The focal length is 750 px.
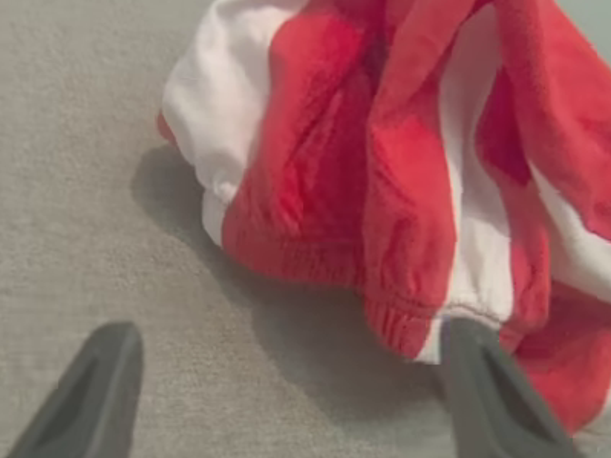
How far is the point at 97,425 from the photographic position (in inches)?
3.33

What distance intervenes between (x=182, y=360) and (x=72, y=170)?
0.247ft

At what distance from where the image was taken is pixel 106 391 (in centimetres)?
8.9

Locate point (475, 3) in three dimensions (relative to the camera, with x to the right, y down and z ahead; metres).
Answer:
(0.040, -0.053, 0.182)

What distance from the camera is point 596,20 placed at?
942mm

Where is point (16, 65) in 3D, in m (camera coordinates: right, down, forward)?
(-0.101, -0.057, 0.267)

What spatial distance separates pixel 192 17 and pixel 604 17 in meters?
0.724

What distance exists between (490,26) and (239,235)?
0.087 m

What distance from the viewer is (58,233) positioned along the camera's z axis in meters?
0.216

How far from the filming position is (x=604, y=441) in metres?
0.266

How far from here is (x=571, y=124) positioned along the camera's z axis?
195 millimetres

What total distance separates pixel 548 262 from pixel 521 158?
31 mm

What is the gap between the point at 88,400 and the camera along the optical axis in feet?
0.291

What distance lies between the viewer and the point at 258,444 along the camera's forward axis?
0.196m

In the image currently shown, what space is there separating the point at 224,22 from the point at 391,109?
0.209 ft

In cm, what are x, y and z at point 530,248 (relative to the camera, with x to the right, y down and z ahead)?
(6.1, 0.6, 20.6)

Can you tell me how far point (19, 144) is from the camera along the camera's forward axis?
235 mm
